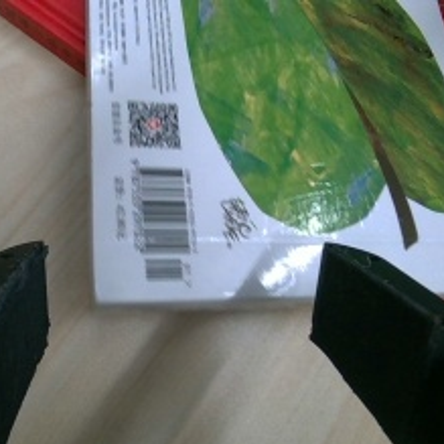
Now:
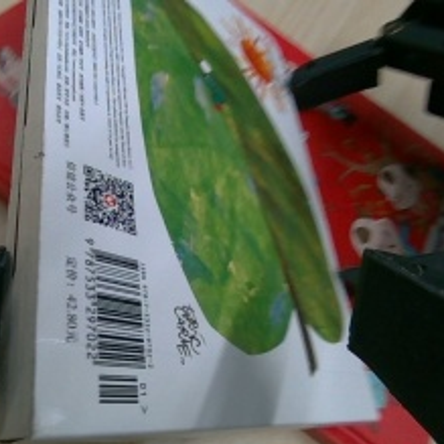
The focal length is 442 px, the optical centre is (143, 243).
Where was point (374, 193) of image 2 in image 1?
out of view
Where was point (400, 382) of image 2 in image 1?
on the gripper
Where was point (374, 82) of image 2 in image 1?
out of view
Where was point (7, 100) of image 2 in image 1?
out of view
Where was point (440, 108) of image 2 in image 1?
out of view
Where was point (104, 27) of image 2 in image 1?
out of view
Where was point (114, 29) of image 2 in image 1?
out of view
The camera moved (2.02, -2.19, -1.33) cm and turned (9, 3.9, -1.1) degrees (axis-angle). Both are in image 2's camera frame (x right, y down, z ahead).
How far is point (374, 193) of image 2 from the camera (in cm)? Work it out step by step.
In image 1: out of view, so can't triangulate
Depth ≈ 21.0 cm
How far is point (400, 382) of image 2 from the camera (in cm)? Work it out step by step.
In image 1: it moves with the camera, so can't triangulate
Depth ≈ 8.4 cm
